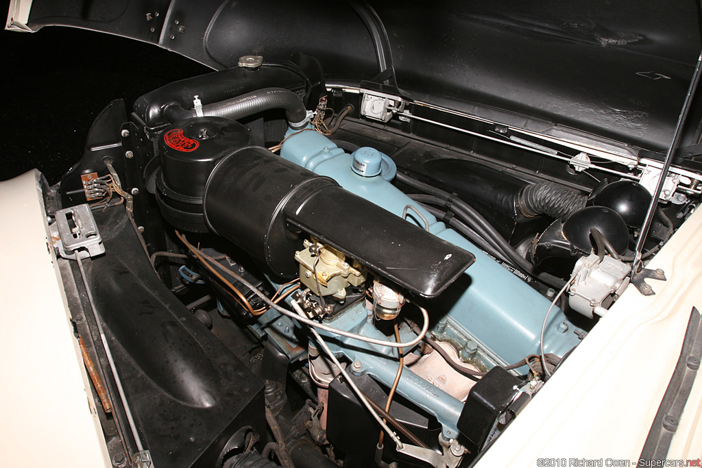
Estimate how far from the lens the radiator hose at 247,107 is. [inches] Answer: Maybe 48.7in.
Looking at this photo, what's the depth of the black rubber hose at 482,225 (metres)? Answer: Depth: 1.174m.
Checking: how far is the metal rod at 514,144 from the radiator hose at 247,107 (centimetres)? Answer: 68.7cm or so.
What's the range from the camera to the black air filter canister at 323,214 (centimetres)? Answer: Depth: 80.0cm.
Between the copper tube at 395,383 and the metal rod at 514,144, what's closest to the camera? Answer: Looks like the copper tube.
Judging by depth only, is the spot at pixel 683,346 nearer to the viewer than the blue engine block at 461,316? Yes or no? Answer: yes
